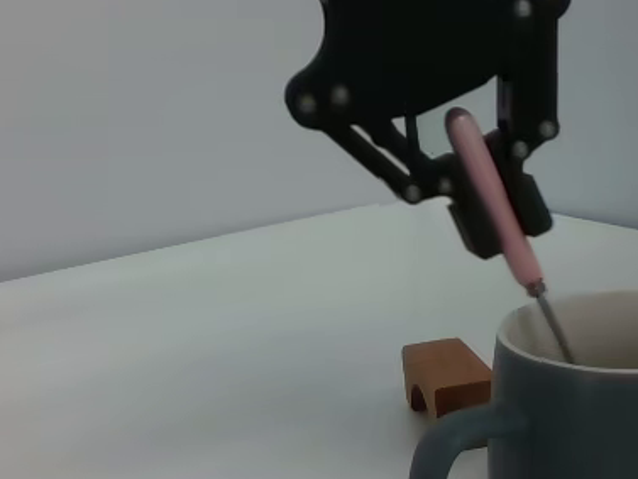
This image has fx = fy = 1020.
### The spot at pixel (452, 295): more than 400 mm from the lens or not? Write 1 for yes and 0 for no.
1

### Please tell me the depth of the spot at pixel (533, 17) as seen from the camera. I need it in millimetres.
320 mm

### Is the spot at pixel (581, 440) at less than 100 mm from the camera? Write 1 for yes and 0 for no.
0

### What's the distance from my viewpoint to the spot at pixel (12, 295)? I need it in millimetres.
803 mm

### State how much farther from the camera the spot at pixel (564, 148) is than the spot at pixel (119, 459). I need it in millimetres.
370 mm

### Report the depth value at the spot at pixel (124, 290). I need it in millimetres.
783 mm

